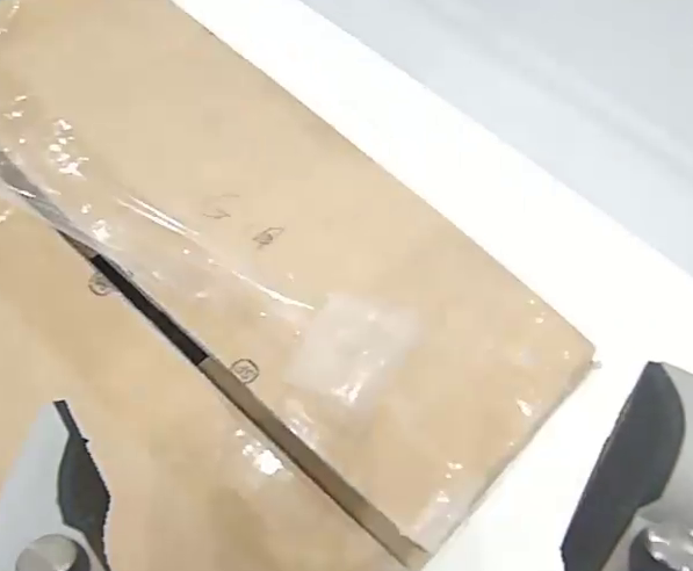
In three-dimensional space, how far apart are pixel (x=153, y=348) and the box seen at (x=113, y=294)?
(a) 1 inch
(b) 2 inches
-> a
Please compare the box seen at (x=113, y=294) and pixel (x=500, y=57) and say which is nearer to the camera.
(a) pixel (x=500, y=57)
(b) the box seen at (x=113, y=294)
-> b
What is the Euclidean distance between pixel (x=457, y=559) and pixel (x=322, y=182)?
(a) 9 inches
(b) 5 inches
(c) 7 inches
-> a
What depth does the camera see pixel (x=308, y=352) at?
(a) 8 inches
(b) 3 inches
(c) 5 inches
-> a
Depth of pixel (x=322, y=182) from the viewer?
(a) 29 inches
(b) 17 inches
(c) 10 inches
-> c
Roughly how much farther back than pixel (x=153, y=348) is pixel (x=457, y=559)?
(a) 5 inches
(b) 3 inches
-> a
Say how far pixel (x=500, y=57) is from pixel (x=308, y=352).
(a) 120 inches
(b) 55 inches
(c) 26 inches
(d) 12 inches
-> b
